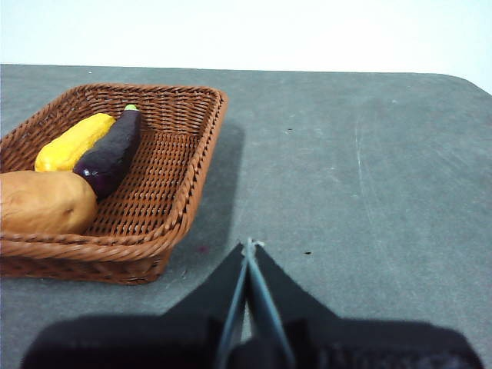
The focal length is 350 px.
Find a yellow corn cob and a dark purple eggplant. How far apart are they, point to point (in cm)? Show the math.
Yellow corn cob: pixel (58, 155), depth ≈ 31.4 cm
Dark purple eggplant: pixel (104, 164), depth ≈ 30.9 cm
Gap across the image ≈ 4.5 cm
Depth gap = 31.4 − 30.9 = 0.5 cm
Total distance = √(gap across the image² + depth gap²) = √(4.5² + 0.5²) = 4.5 cm
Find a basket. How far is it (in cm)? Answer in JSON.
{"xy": [125, 249], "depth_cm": 20.7}
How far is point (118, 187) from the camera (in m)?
0.341
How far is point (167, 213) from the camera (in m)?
0.317
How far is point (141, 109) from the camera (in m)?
0.441
